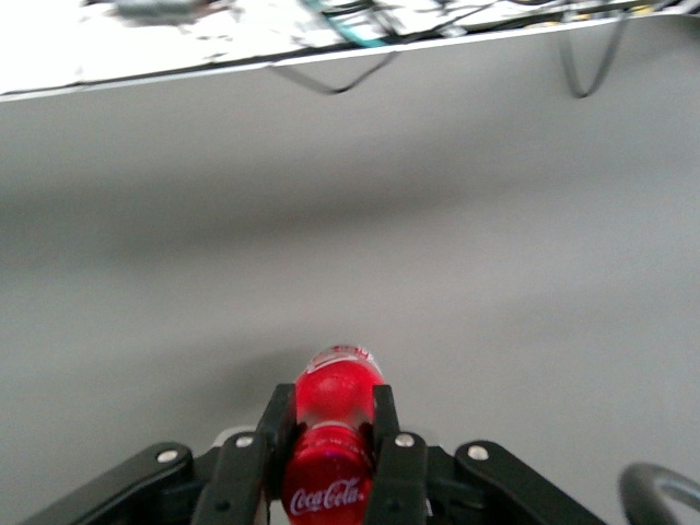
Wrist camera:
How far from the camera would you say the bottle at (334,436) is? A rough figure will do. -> 12 centimetres
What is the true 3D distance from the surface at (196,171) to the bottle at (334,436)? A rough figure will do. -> 44 centimetres
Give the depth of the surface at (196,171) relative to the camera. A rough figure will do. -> 49 centimetres
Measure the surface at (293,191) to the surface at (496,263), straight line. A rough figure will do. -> 27 centimetres
